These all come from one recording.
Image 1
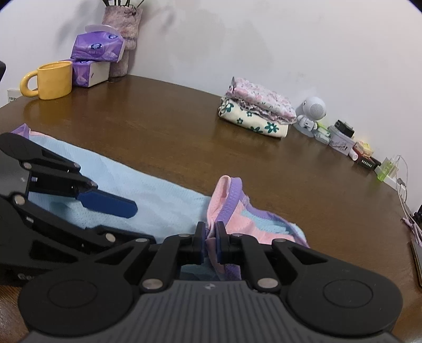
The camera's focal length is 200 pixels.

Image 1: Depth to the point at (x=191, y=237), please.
0.106 meters
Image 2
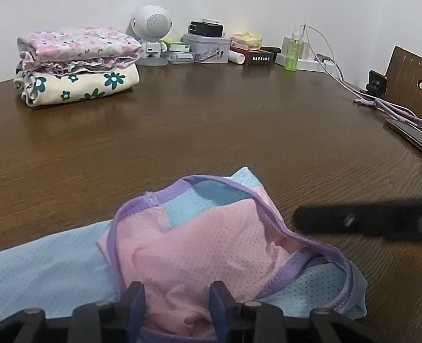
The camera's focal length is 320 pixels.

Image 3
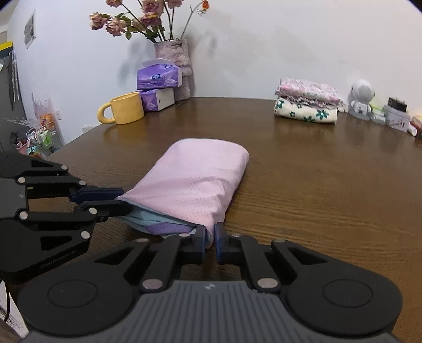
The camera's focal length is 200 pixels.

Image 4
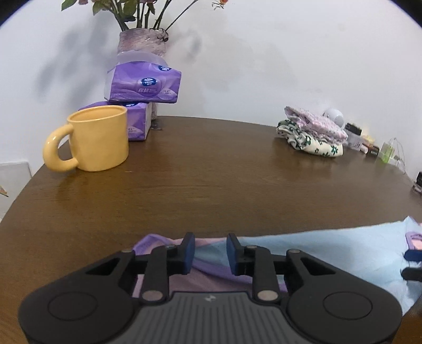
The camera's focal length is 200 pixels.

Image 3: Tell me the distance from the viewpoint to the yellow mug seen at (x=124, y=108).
0.500 meters
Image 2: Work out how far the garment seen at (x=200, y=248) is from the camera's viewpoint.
0.175 meters
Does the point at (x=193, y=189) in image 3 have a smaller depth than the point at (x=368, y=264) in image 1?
yes
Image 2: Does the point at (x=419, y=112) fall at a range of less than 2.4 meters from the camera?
yes
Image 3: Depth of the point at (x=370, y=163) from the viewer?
0.266 meters
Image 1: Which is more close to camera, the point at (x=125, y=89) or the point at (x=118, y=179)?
the point at (x=118, y=179)
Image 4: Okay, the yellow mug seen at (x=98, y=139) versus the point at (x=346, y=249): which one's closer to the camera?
the point at (x=346, y=249)
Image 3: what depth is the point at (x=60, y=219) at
0.113 meters
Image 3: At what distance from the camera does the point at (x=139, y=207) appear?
0.183 meters
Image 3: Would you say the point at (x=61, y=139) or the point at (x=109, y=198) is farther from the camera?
the point at (x=61, y=139)
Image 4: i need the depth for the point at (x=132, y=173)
0.258 meters
